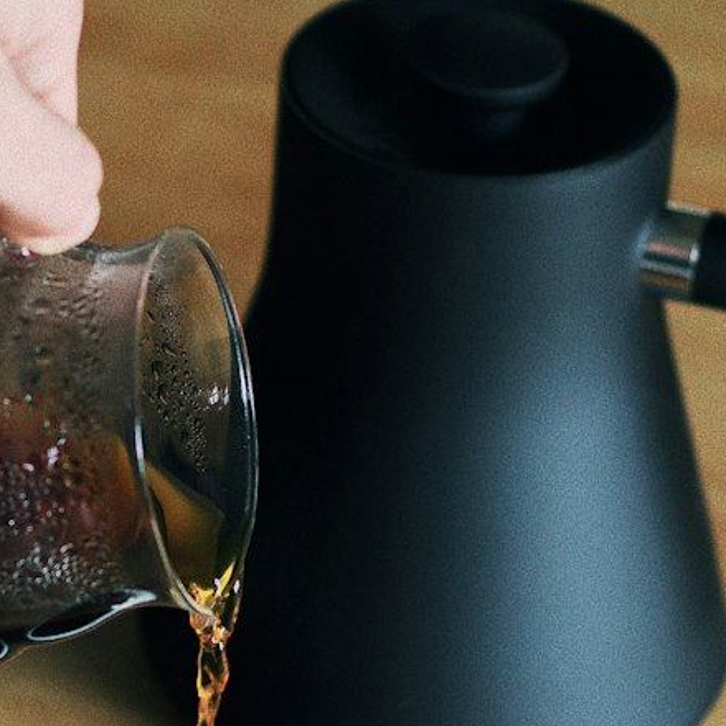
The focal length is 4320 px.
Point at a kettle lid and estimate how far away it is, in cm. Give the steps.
Pixel: (476, 80)
Opposite edges: (287, 70), (674, 89)
Size in the image = √((674 − 287)² + (89 − 70)²) = 387 px
Real size ≈ 8.0 cm
Depth = focal length × real size / size in the image = 4320 × 8.0 / 387 = 89.3 cm
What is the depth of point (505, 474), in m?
0.903
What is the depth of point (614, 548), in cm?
91.8
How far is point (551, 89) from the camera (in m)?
0.888
